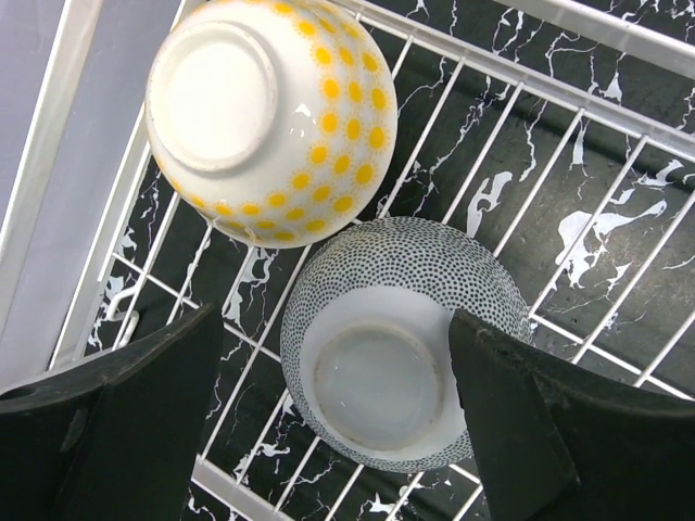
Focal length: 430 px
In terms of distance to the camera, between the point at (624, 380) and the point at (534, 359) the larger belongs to the point at (624, 380).
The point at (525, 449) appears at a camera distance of 8.7 cm.
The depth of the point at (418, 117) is 23.3 cm.
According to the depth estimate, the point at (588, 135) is 21.1 cm from the camera.
